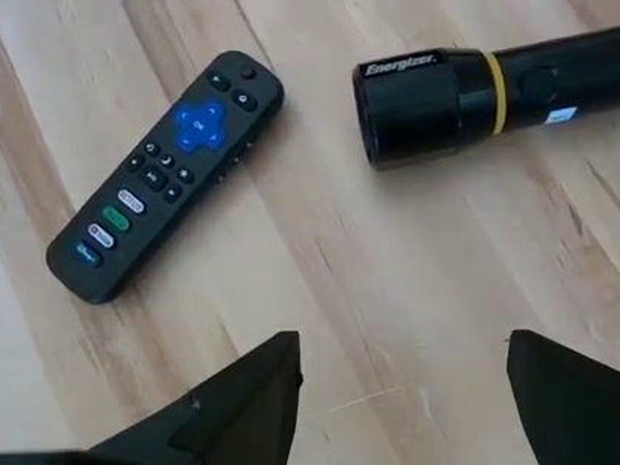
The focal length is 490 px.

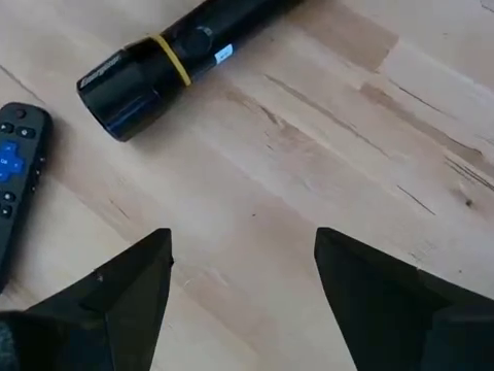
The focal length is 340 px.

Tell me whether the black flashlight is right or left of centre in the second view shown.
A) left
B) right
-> A)
